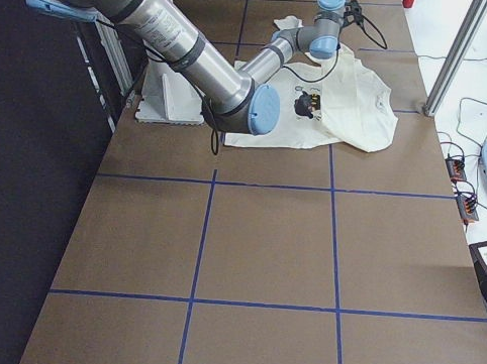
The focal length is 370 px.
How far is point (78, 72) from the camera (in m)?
1.170
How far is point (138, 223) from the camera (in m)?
1.163
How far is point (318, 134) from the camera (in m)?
1.380
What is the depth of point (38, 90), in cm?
98.3
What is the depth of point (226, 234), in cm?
114.4
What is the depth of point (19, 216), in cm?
94.5
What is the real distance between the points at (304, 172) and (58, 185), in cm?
77.2
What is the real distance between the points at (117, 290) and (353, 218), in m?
0.729
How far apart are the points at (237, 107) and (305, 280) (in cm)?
52.7
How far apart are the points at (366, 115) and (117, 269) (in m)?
1.036
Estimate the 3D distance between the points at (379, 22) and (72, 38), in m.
1.394
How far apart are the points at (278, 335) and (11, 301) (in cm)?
68.5
